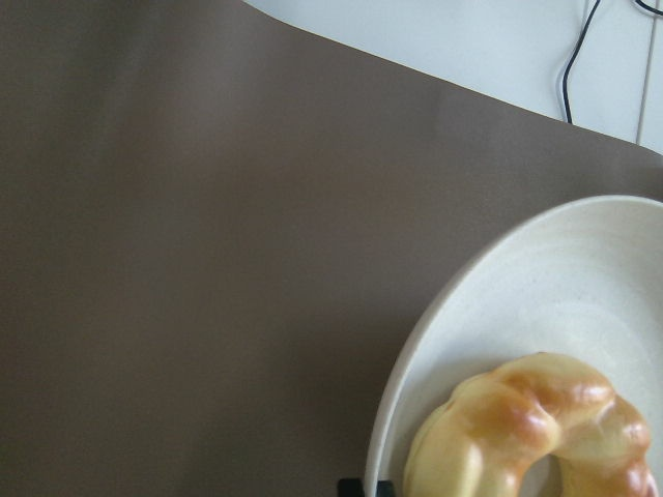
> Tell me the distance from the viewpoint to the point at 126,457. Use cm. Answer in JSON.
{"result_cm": 23.6}
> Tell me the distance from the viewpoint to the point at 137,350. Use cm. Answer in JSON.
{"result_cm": 24.5}
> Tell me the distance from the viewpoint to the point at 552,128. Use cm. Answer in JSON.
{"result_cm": 31.4}
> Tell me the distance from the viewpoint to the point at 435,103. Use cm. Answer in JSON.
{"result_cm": 30.1}
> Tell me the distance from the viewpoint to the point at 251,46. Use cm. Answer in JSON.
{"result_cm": 28.5}
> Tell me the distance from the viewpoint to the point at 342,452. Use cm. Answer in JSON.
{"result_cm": 25.5}
